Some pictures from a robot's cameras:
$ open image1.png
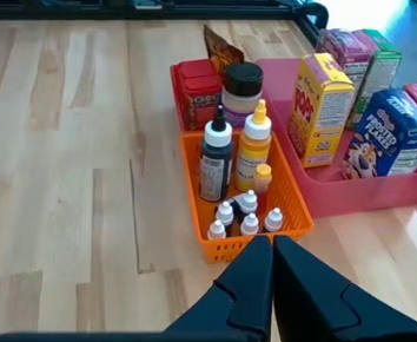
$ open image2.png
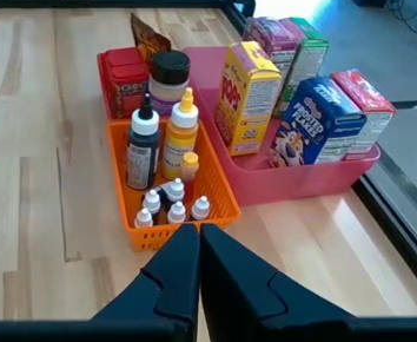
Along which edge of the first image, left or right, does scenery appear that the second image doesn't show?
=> Left.
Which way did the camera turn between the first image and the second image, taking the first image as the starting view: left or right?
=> Right.
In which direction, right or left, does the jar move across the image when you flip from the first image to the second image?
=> Left.
